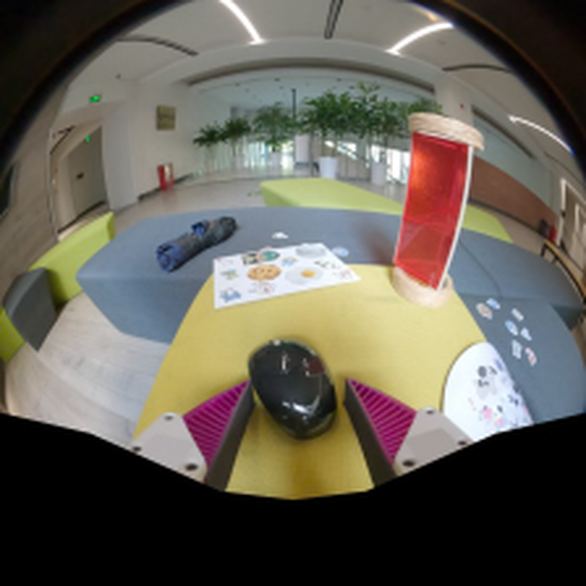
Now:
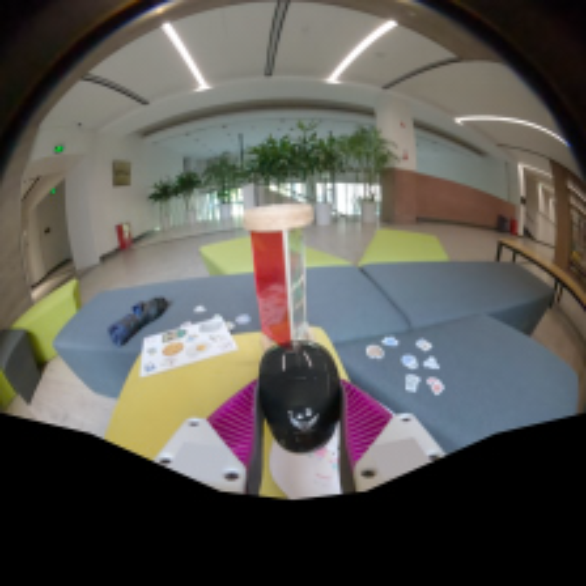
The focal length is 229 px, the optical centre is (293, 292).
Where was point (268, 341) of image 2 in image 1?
[404, 275]
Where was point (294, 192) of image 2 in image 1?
[349, 149]
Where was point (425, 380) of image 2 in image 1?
[524, 349]
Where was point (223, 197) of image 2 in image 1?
[274, 145]
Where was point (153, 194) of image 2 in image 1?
[198, 139]
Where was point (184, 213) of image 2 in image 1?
[230, 158]
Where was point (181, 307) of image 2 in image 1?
[254, 232]
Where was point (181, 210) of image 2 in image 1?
[228, 155]
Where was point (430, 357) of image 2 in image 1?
[524, 328]
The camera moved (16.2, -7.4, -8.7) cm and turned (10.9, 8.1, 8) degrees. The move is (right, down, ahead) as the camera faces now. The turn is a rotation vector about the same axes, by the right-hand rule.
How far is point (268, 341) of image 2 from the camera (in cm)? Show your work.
In image 1: (404, 275)
Lens distortion: too large to triangulate
Depth by eye ≈ 41.3 cm
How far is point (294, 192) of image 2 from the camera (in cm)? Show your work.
In image 1: (349, 149)
Lens distortion: too large to triangulate
Depth by eye ≈ 460.4 cm
